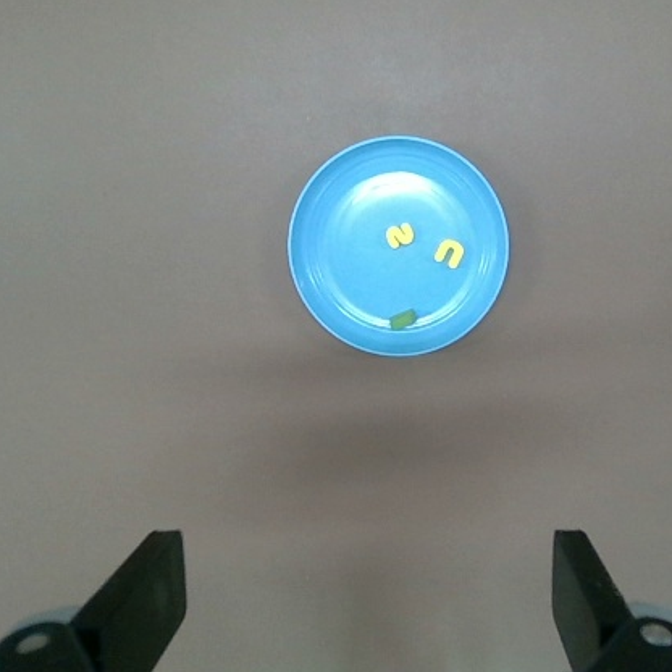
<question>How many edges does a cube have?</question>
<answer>A cube has 12 edges.</answer>
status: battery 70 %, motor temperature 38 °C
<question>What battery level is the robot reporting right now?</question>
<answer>The battery level is reported as 70 %.</answer>
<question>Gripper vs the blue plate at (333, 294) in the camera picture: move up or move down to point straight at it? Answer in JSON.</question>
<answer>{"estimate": "up"}</answer>
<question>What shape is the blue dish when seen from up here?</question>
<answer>The blue dish is round.</answer>
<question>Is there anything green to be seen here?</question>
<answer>Yes, there is a small green piece near the bottom edge of the dish.</answer>
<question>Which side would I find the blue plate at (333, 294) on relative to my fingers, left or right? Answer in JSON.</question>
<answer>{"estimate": "left"}</answer>
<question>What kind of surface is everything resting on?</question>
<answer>A plain, smooth greyish-brown surface</answer>
